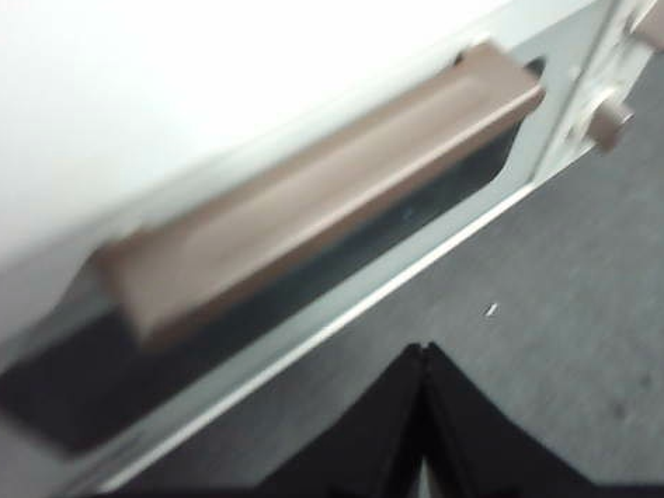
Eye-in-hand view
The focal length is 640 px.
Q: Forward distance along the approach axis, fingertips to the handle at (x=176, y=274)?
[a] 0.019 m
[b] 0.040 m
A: [b]
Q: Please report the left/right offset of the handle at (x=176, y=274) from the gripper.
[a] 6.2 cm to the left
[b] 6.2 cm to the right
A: [a]
